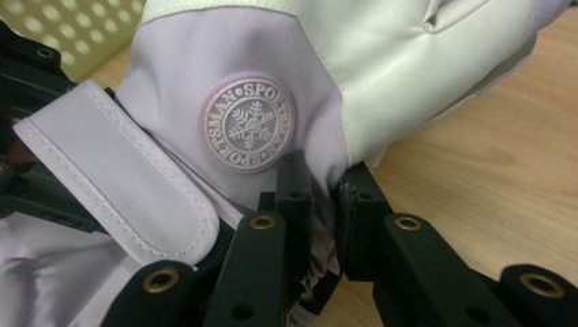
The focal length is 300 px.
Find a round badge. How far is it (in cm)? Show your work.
Pixel: (250, 121)
Endpoints: (217, 154), (281, 89)
Size in pixels = √((281 − 217)² + (154 − 89)²) = 91 px
True size ≈ 2.6 cm
Distance from the camera = focal length × true size ÷ size in pixels = 300 × 2.6 ÷ 91 = 8.6 cm
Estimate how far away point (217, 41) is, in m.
0.08
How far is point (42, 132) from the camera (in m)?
0.08
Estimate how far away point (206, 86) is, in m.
0.08
